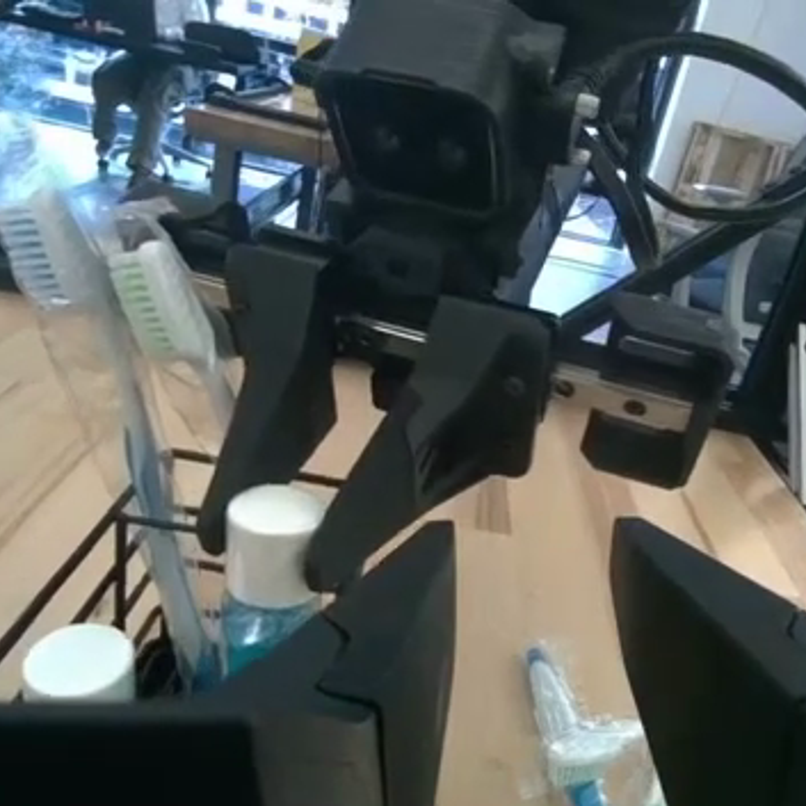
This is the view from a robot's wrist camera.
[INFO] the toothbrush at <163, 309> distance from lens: 6.8 inches.
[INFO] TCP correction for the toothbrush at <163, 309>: 3.3 inches to the left, 0.8 inches up.
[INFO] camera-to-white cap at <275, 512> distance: 6.5 inches.
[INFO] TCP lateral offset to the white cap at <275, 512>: 2.2 inches to the left.
